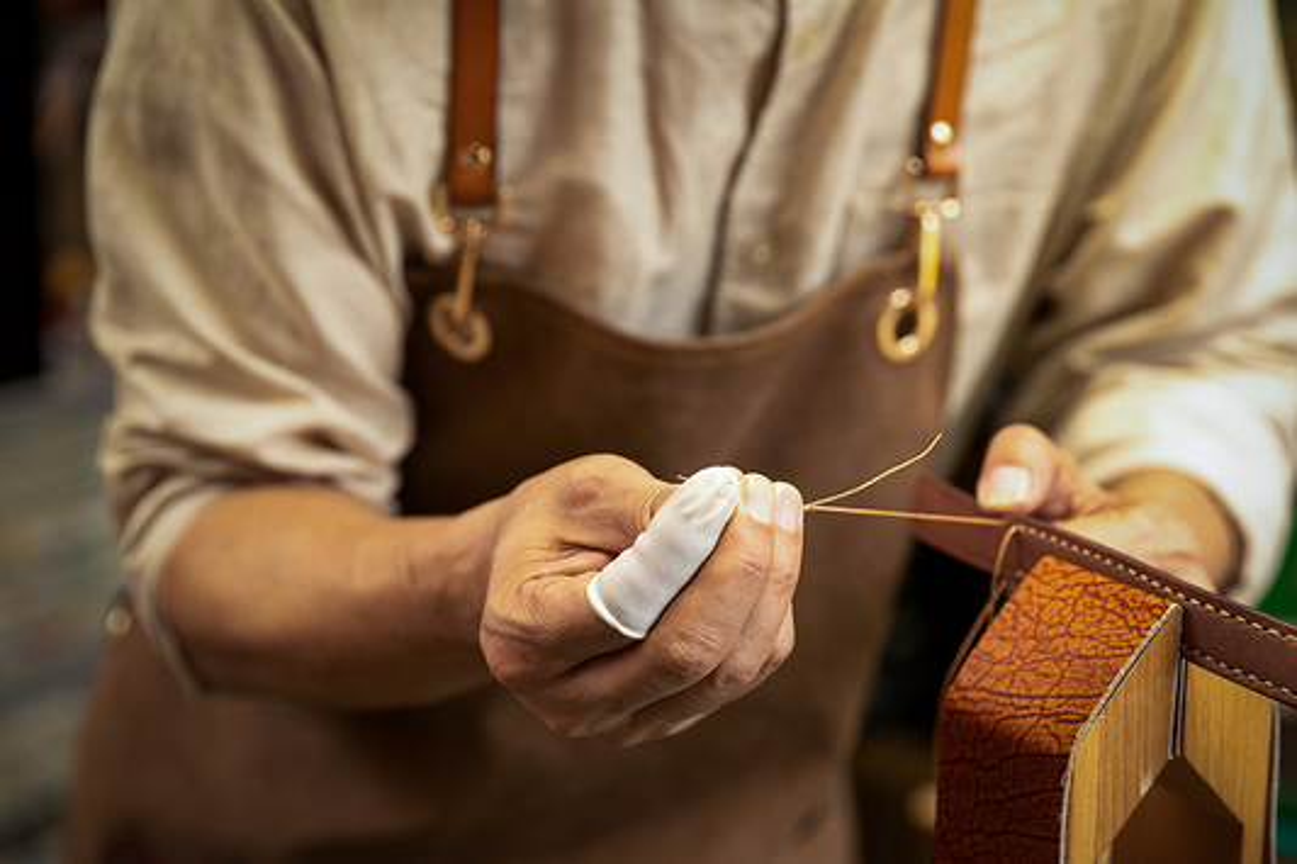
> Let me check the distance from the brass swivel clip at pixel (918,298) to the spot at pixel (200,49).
~248 millimeters
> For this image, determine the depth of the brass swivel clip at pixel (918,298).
~547 millimeters
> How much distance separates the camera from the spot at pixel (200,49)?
~476 millimeters
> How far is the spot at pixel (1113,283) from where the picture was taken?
~594 millimeters
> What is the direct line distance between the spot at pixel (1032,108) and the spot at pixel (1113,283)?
~78 millimeters
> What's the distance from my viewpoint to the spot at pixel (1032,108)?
~560 millimeters
